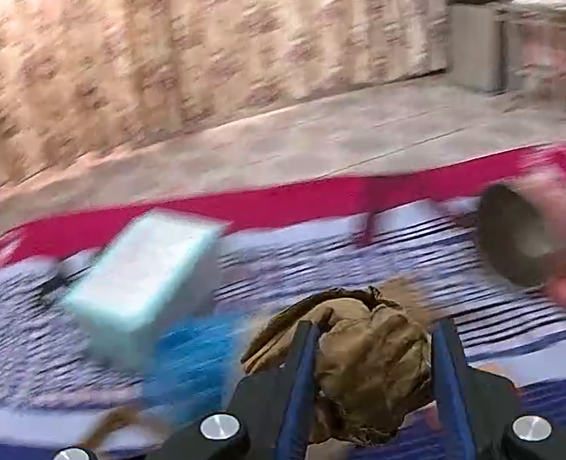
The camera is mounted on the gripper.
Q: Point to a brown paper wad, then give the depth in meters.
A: (371, 366), 0.11 m
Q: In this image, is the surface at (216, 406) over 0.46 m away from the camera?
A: no
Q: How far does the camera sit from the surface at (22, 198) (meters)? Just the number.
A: 2.01
